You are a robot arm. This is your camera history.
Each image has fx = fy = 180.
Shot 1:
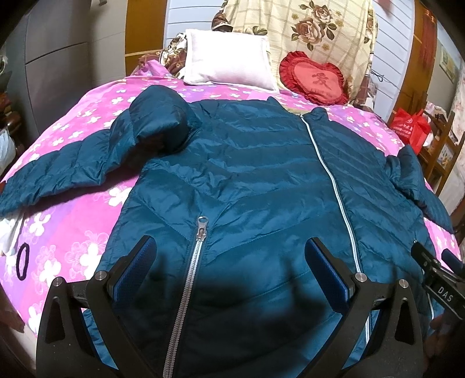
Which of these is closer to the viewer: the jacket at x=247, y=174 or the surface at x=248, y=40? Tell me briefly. The jacket at x=247, y=174.
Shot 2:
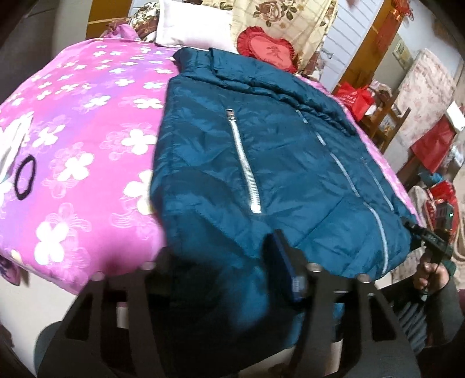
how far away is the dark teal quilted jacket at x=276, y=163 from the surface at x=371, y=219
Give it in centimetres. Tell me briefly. Roughly 13.9 centimeters in a straight line.
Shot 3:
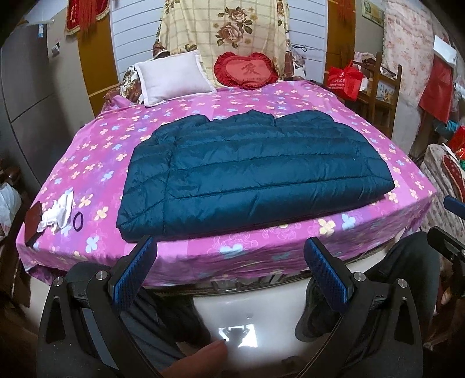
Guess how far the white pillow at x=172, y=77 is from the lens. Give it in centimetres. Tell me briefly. Close to 81.4 centimeters.
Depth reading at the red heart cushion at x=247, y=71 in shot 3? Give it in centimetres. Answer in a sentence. It's 102.7 centimeters away.
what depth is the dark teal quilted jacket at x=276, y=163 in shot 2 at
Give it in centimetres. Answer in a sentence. It's about 18.9 centimeters away.
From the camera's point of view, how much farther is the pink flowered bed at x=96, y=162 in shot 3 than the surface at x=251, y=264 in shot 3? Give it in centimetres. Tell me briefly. by 12.3 centimeters
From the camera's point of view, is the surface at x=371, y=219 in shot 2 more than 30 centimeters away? Nope.
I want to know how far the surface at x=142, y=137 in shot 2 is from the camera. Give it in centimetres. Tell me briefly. Estimated at 17.3 centimeters.
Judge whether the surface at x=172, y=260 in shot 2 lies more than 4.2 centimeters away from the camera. Yep.
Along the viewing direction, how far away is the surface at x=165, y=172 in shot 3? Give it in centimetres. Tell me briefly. Approximately 29.6 centimeters.
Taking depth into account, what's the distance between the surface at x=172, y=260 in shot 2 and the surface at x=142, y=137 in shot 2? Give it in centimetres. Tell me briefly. Around 14.4 centimeters.
